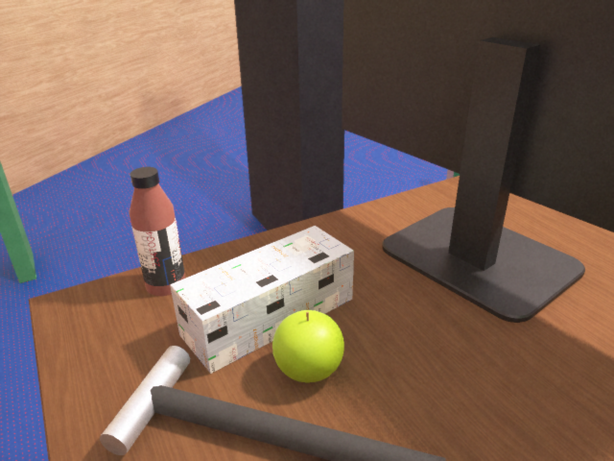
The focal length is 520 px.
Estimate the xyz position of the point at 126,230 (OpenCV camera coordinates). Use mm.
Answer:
(-886, -2, 2554)

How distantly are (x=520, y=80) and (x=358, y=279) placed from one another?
0.295 meters

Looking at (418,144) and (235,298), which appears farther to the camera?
(418,144)

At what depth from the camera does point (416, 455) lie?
41.8 cm

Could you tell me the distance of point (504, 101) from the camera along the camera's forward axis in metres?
0.554

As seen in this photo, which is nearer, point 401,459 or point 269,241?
point 401,459

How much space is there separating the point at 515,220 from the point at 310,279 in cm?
38.3

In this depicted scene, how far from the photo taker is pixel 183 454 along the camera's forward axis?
0.451 m

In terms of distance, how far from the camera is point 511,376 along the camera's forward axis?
0.520 m

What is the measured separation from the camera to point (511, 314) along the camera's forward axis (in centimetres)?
58.4

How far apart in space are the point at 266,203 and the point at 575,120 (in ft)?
6.417

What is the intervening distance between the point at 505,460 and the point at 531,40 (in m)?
0.406

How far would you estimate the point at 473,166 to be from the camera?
61.4 cm

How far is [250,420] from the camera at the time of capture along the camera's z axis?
451 mm

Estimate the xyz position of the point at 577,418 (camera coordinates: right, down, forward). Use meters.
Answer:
(0.247, 0.171, 0.476)

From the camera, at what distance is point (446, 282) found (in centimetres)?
63.8

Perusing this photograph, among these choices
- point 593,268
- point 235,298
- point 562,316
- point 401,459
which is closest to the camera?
point 401,459

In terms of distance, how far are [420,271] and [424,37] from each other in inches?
11.36

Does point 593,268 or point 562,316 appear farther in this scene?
point 593,268

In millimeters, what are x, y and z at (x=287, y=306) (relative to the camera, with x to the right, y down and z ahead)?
(-21, 82, 560)

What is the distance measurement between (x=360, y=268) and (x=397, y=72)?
26.3 cm

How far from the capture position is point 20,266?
215.8cm

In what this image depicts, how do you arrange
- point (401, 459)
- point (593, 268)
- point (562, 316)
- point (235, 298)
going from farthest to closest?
point (593, 268) > point (562, 316) > point (235, 298) > point (401, 459)
